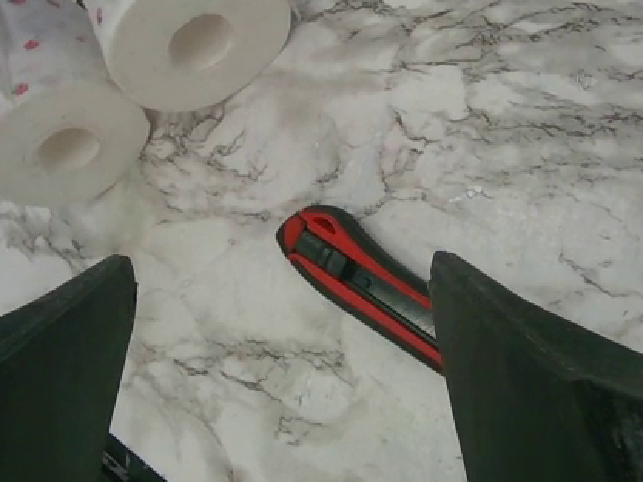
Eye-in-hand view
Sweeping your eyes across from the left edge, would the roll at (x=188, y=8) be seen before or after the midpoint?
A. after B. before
B.
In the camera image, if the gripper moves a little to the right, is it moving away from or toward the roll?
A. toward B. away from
B.
